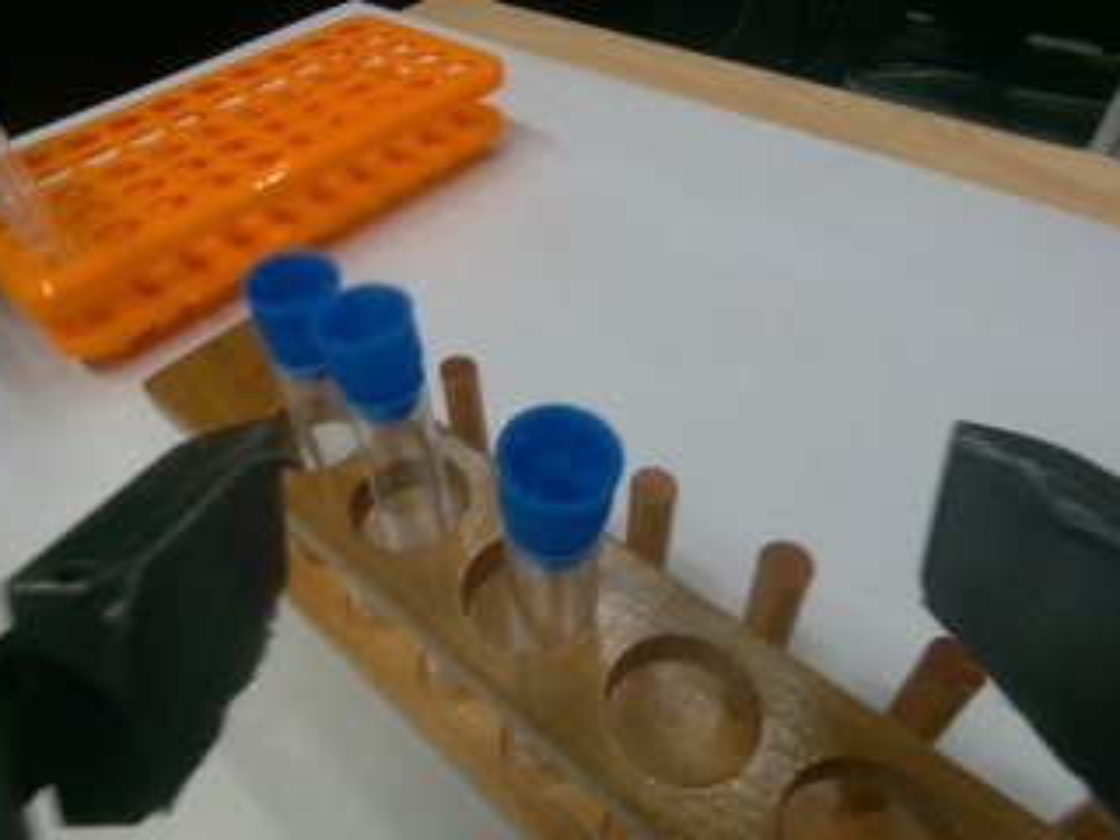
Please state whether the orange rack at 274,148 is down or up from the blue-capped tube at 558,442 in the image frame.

up

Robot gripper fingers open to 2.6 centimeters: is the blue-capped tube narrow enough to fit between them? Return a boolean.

true

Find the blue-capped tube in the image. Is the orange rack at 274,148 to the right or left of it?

left

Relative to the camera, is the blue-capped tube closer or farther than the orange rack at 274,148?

closer

